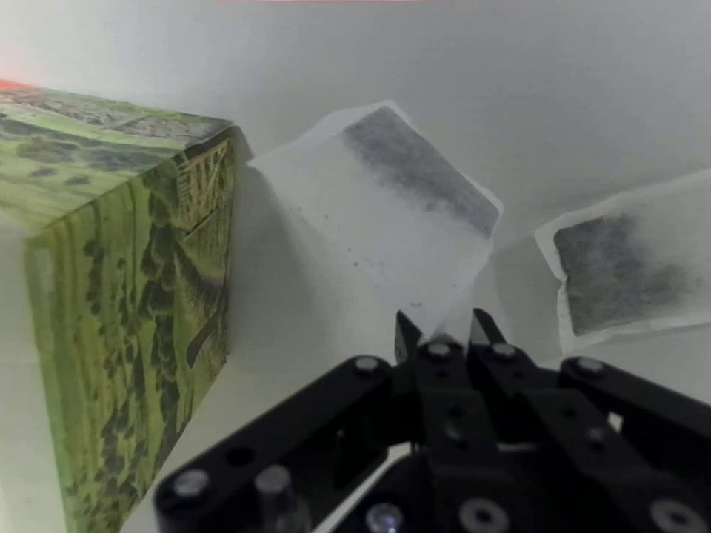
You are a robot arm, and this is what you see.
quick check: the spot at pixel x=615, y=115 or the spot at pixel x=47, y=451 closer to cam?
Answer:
The spot at pixel x=47, y=451
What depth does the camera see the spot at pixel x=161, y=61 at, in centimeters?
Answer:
About 22.5 centimeters
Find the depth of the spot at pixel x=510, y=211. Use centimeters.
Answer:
About 23.2 centimeters
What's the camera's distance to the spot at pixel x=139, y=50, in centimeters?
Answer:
About 22.4 centimeters
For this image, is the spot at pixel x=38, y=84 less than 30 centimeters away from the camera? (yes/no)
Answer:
Yes
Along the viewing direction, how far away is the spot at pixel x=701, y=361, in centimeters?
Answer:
About 25.1 centimeters
